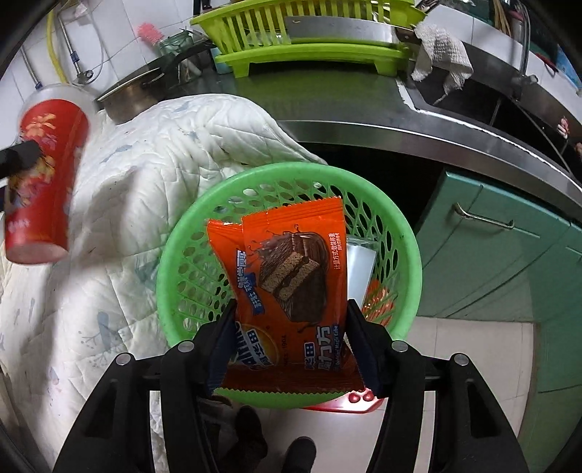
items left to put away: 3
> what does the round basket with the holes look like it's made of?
It looks like it's made of plastic.
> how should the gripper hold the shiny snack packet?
Gently, without crushing it
> Checking: how far is the green basket at <175, 251> from my camera right now, in centimetres? Answer in a sentence.
The camera is 23.5 cm from the green basket at <175, 251>.
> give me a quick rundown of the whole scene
This is a kitchen-like area with a metal counter edge, green cabinets and a white cloth-covered surface on the left. A shiny red-orange snack packet is held over a round green basket in the middle. A red cylindrical container is on the left, and a green rack sits on the counter at the back.
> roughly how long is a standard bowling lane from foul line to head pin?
About 60 feet (18.3 m)
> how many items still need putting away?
3 items
